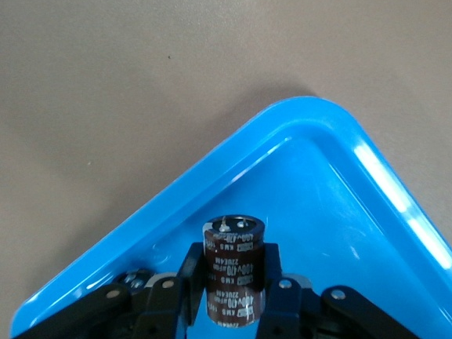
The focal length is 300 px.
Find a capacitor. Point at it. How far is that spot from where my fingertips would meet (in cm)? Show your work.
Where the fingertips would meet: at (234, 271), depth ≈ 16.4 cm
Capacitor: at (232, 266), depth ≈ 13.1 cm
Ahead = object depth − fingertip depth = 13.1 − 16.4 = -3.3 cm
Right of the fingertips ≈ 0.1 cm
Down from the fingertips ≈ -1.5 cm
Distance = √(ahead² + right² + down²) = √((-3.3)² + 0.1² + (-1.5)²) = 3.6 cm
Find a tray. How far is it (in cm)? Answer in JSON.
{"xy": [329, 192], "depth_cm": 19.1}
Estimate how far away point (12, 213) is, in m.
0.21
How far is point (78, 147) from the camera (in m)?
0.20
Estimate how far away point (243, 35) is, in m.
0.18
